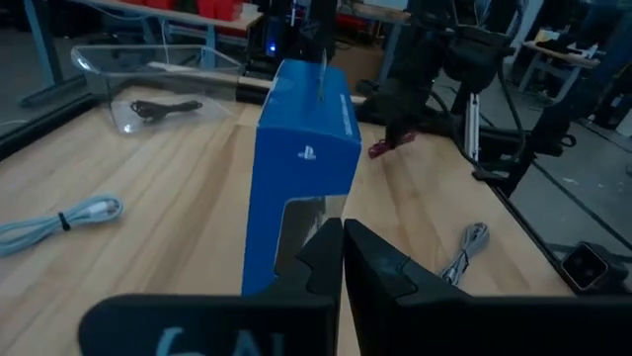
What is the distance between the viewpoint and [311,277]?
0.066m

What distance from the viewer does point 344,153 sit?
19.7 cm

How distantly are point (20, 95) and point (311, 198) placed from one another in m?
3.209

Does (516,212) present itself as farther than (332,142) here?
Yes

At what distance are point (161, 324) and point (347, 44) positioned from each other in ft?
7.989

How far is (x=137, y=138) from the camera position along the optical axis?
1.656 feet

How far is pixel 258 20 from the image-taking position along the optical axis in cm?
217.6

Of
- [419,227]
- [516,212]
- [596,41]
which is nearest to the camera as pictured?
[419,227]

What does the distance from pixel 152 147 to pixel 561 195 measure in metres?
3.022

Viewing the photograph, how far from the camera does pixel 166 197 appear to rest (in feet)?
1.318

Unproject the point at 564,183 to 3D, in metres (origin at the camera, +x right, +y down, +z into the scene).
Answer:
(2.142, 0.020, 2.755)

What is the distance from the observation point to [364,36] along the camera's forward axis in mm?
2395

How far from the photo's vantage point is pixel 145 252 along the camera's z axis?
1.069ft

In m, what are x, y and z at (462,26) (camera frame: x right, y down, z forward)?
(0.202, -0.216, 0.443)

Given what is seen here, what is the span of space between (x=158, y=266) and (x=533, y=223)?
2.395 meters

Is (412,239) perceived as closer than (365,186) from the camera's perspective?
Yes

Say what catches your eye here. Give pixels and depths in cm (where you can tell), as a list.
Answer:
- blue controller box (301, 148): 19.5 cm
- clear bin (148, 74)
- red cable (375, 150)

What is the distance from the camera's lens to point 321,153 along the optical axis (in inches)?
7.75
